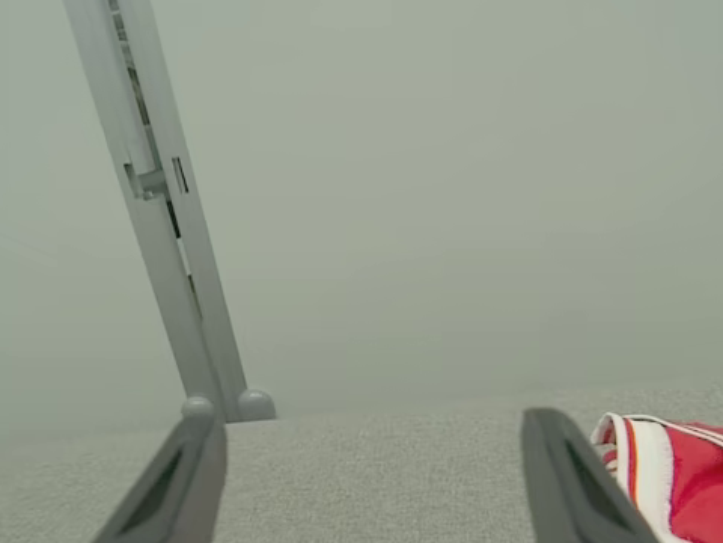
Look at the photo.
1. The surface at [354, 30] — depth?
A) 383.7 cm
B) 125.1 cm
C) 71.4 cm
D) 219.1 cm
C) 71.4 cm
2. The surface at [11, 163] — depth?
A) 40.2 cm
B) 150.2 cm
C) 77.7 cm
C) 77.7 cm
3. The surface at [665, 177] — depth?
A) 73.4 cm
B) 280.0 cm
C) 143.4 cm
A) 73.4 cm
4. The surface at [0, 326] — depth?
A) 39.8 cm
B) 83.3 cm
B) 83.3 cm
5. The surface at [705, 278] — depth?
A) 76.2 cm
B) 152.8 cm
A) 76.2 cm
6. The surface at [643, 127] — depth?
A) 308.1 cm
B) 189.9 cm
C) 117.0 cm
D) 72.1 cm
D) 72.1 cm
